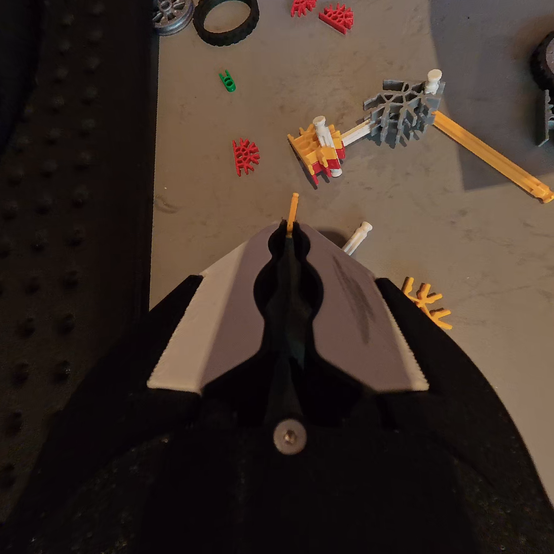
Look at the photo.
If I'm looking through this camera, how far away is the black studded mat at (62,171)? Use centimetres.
approximately 16.4 centimetres

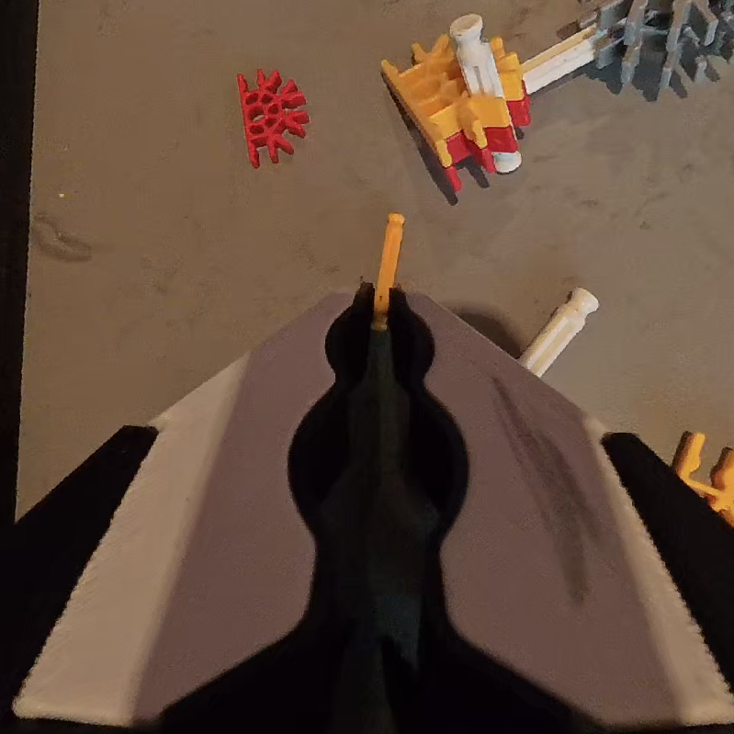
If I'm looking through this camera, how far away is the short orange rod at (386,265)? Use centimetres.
approximately 15.4 centimetres

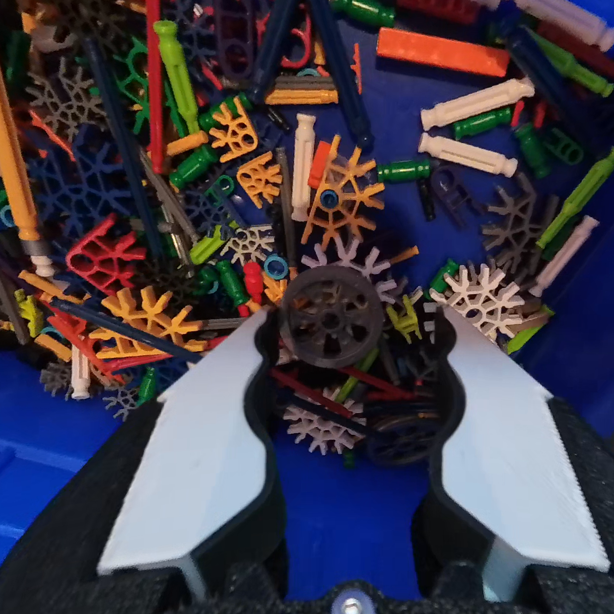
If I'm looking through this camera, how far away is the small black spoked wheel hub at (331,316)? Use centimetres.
approximately 14.2 centimetres

